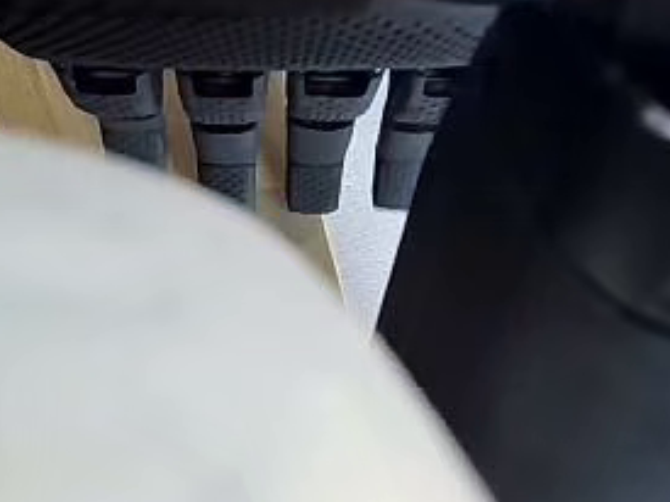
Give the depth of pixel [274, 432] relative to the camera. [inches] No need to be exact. around 3 inches
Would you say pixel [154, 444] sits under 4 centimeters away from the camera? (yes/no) no
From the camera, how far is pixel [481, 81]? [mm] around 64 millimeters
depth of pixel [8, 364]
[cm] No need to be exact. around 7 centimeters
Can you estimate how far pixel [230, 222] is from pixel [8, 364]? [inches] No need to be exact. around 3 inches
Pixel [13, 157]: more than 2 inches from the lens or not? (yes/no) yes
